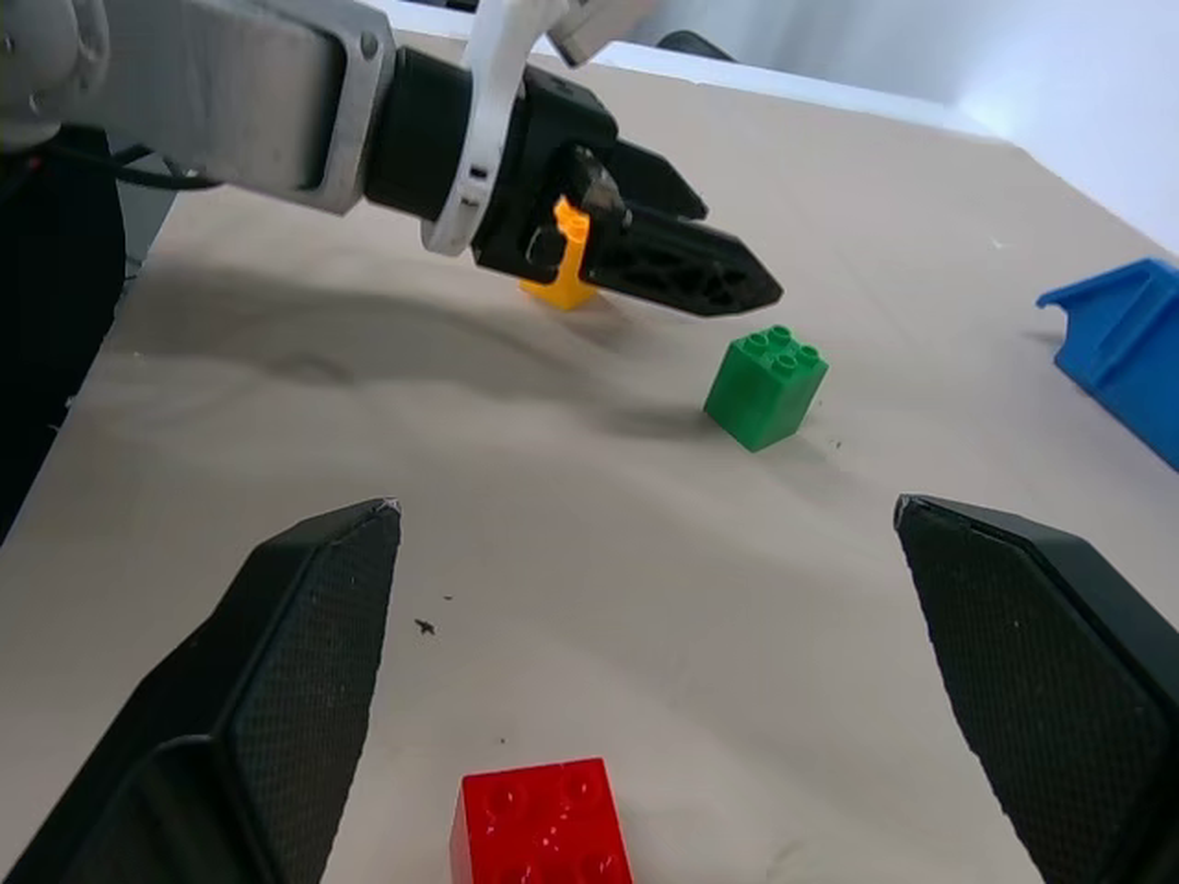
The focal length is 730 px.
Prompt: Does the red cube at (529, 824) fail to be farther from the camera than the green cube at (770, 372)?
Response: yes

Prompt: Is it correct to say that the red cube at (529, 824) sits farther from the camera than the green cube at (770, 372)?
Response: no

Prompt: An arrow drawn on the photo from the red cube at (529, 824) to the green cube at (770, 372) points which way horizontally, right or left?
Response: right

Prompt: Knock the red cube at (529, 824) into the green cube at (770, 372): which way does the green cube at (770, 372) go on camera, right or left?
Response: right

